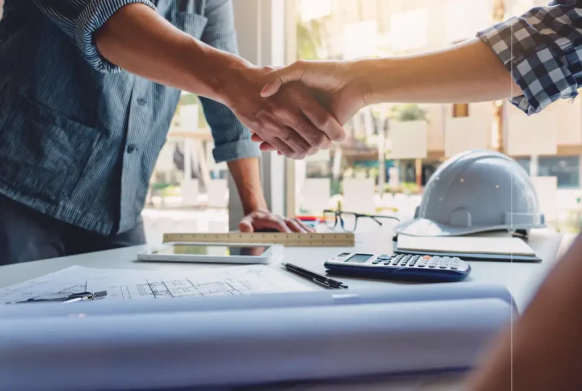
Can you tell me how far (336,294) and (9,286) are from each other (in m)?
0.39

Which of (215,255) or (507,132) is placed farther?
(507,132)

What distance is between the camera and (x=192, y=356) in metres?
0.25

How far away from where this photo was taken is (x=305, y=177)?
1.39 metres

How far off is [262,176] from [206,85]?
2.09 ft

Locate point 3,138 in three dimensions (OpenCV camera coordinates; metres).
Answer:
(-0.55, -0.11, 0.78)

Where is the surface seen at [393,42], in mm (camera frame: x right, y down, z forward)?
(308, -462, 1227)

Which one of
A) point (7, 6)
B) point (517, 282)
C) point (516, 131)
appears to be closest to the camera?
point (517, 282)

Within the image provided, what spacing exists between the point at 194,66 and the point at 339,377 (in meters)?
0.57

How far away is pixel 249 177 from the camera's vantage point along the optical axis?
109cm

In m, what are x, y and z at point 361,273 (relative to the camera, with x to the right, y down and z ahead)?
(0.09, 0.10, 0.52)

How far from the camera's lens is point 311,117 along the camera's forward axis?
81cm

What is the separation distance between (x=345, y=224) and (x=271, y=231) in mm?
313

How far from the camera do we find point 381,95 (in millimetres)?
733

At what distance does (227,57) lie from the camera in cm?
72

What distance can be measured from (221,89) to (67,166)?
1.19 feet

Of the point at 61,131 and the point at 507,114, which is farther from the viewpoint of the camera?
the point at 507,114

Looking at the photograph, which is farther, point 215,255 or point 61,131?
point 61,131

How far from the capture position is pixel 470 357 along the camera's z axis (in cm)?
25

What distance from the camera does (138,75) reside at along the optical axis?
0.69 meters

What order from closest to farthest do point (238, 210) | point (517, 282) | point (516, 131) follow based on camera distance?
1. point (517, 282)
2. point (516, 131)
3. point (238, 210)

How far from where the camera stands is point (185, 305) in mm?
317

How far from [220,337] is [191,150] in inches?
52.6
